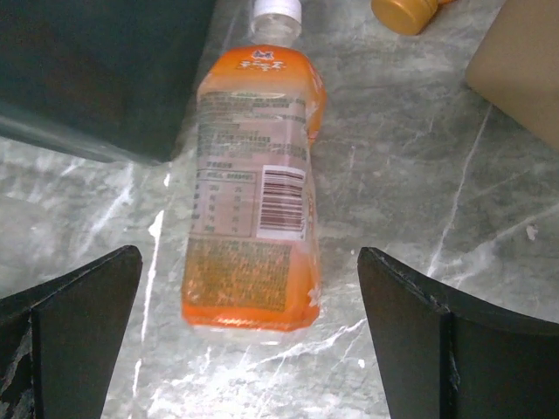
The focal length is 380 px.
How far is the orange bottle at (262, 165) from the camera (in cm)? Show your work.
Actual size: about 5.2 cm
Endpoints: (197, 164), (310, 167)
Size in the image = sqrt((310 - 197)^2 + (167 - 164)^2) = 113 px
Distance = focal length * actual size / size in the image = 380 * 5.2 / 113 = 17.5 cm
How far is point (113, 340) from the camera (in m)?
0.124
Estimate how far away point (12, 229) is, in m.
0.275
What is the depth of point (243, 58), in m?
0.187
